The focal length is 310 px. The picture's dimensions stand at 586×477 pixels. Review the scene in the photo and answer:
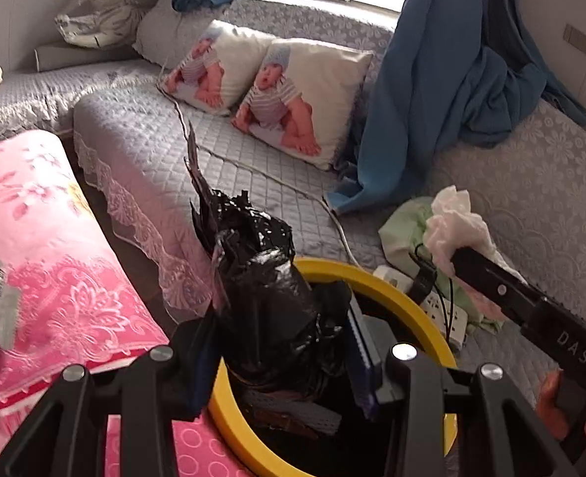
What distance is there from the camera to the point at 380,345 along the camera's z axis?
8.3 cm

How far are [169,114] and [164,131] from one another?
0.516ft

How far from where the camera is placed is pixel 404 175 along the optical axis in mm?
743

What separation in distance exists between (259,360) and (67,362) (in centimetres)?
17.7

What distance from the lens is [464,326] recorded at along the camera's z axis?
45.0 cm

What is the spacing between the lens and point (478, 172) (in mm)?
719

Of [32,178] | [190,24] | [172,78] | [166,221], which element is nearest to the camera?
[32,178]

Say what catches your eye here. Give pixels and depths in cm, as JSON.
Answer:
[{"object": "black bag", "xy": [267, 295], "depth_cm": 9.5}]

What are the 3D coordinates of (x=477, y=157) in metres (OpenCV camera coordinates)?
(0.514, -0.214, 0.710)

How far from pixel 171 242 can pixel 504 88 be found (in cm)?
94.5

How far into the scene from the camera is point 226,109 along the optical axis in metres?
0.986

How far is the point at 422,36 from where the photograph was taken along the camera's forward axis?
0.702 m

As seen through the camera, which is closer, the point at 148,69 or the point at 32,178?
the point at 32,178

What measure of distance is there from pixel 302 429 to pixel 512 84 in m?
0.964

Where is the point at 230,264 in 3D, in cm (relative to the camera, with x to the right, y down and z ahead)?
(-2.1, 0.9, 9.9)

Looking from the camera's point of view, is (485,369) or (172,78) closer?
(485,369)

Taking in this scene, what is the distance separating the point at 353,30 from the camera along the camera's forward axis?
0.874 meters

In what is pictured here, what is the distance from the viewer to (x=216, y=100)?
965mm
